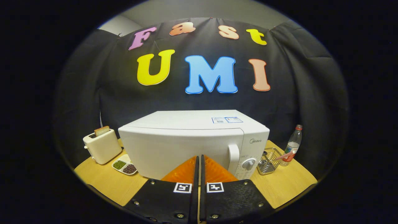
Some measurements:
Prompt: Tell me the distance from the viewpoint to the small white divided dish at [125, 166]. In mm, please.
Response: About 301 millimetres

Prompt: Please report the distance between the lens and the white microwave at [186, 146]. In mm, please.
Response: About 201 millimetres

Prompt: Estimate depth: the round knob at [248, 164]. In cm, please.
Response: About 21.5 centimetres

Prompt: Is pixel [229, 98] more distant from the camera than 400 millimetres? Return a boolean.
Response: True

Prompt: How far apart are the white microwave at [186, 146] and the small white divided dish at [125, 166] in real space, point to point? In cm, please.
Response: About 38.3 centimetres

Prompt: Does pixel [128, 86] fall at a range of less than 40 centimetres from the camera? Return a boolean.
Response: False

